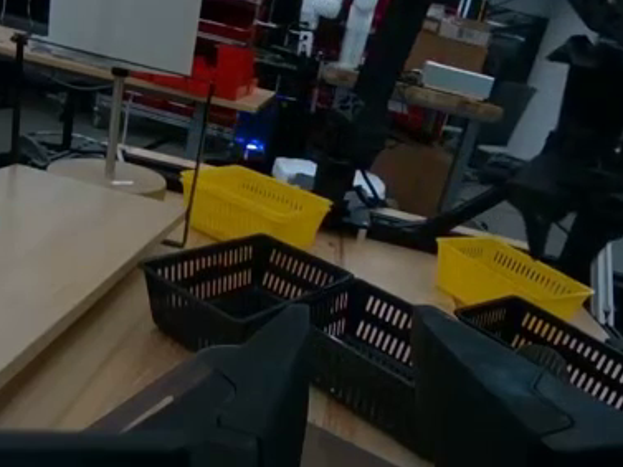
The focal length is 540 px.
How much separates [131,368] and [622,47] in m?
0.461

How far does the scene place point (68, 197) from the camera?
541mm

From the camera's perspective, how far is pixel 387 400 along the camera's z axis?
36.7 centimetres

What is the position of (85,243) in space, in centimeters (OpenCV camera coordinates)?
(-19.2, 0.8, 45.7)

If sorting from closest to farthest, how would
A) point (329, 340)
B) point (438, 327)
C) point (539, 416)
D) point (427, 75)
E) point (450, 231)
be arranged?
1. point (539, 416)
2. point (438, 327)
3. point (329, 340)
4. point (450, 231)
5. point (427, 75)

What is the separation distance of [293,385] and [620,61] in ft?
1.533

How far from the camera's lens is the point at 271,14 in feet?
10.918

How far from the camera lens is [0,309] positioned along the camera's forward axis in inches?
13.55

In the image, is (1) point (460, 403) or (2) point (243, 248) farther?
(2) point (243, 248)

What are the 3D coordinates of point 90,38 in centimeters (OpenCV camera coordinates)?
(-22.7, -20.0, 55.1)

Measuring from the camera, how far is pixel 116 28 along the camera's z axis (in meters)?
0.545

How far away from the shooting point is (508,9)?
12.231 ft

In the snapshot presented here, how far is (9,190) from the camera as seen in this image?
0.520 metres

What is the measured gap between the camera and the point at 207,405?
65 millimetres

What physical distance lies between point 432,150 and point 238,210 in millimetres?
2141

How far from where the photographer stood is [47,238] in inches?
17.72

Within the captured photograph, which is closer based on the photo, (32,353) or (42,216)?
(32,353)

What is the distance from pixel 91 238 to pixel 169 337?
12.2 cm

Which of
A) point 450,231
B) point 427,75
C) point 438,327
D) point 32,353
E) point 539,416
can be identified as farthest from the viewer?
point 427,75

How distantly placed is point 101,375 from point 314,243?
368 mm

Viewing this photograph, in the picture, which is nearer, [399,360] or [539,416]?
[539,416]

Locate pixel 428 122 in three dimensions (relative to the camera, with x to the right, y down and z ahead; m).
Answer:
(0.617, -0.580, 2.805)

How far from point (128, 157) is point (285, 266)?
45.3 centimetres
